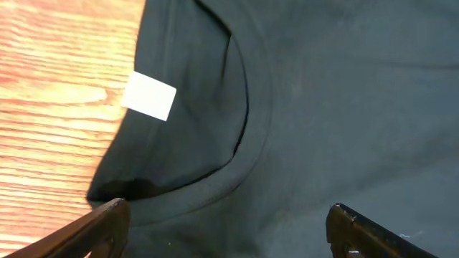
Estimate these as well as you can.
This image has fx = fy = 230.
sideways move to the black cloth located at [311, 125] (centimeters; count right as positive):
6.9
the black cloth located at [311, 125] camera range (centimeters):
19.6
